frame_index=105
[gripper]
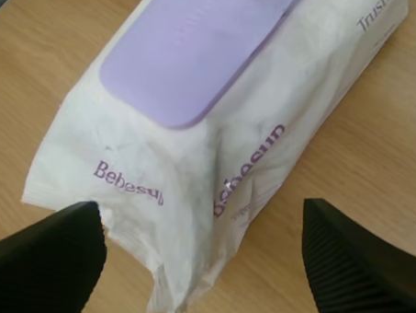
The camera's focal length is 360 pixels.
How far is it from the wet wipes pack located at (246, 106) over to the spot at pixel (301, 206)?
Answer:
76 millimeters.
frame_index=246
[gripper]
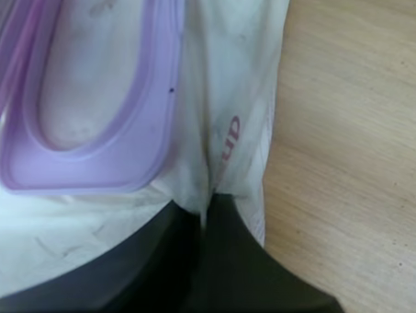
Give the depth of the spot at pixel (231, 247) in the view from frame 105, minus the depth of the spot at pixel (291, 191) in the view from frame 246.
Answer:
27 millimeters.
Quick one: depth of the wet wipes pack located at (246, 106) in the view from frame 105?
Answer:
148 millimeters.
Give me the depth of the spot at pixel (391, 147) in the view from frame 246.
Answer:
150 millimeters.
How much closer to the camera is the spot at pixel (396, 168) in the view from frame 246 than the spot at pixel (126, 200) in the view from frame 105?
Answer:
31 millimeters.
